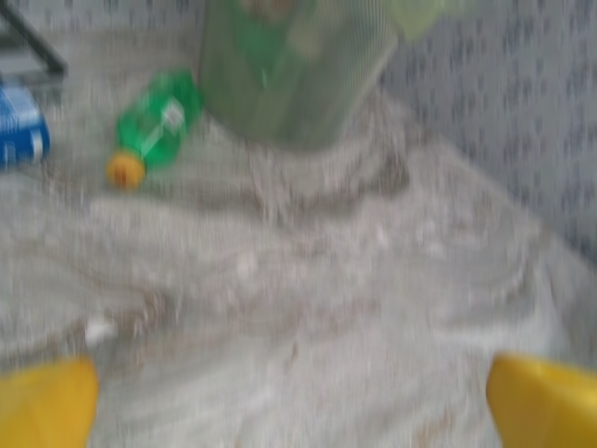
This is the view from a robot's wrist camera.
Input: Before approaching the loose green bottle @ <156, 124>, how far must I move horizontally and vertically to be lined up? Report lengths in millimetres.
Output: 122 mm to the left and 9 mm up.
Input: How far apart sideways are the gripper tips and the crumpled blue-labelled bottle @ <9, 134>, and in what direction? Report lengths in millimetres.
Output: About 224 mm to the left, I think.
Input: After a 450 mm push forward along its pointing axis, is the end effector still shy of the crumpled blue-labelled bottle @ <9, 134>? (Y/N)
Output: N.
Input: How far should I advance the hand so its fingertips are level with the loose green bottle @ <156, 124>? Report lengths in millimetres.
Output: Still 294 mm.
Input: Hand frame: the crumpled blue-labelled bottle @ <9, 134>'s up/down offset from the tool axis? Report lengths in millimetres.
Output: Roughly 11 mm up.
